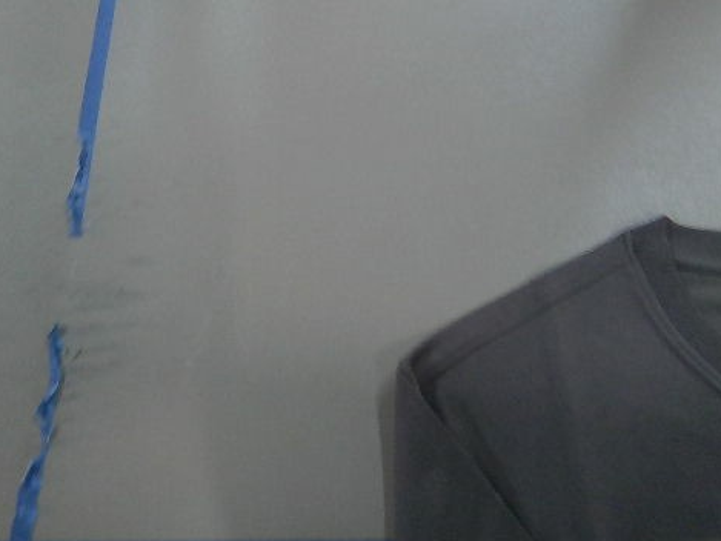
Along the viewing direction, how far away is the point at <102, 82>, in millimetres? Roughly is fine. 392 mm
Under 700 mm from the camera, the point at <578, 334>? Write 1 for yes and 0 for no. 1
What's the 3D distance the point at <389, 169> to the point at <332, 520>, in millimetres? Roughly is fine. 173 mm
Estimate the camera's range to the point at <600, 305>. (Unit: millimetres) Roughly is fine. 347 mm
